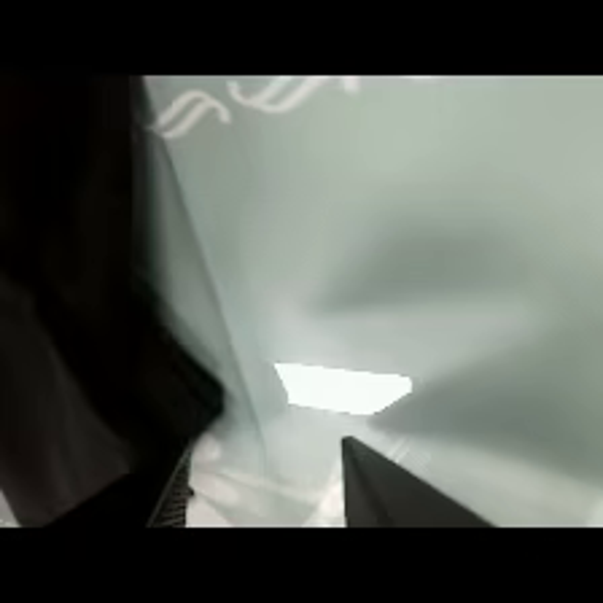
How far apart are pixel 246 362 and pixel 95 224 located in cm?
6.5

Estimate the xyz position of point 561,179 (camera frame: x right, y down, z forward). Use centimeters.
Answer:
(5.4, -2.8, 11.3)

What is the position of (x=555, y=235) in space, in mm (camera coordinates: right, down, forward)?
(56, -19, 118)

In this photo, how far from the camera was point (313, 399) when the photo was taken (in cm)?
18.7

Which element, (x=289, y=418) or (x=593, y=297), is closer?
(x=593, y=297)

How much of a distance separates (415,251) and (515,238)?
0.022m

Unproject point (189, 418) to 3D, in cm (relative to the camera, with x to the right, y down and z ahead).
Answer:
(-2.7, 3.1, 23.1)

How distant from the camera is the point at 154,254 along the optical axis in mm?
199

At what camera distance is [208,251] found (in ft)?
0.598

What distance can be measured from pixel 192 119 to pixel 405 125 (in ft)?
0.198

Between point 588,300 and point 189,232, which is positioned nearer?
point 588,300

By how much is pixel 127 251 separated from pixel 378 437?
0.099 meters

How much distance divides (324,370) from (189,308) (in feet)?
0.169

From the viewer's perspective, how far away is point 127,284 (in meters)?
0.208

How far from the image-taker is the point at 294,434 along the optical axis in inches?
7.90

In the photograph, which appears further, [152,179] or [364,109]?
[152,179]

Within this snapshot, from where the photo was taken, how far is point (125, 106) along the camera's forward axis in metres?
0.172

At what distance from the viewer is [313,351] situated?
0.576 ft

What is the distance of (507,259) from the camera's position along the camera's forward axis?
0.414 ft

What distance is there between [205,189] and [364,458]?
0.288 ft

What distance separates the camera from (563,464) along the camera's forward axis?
0.467 ft
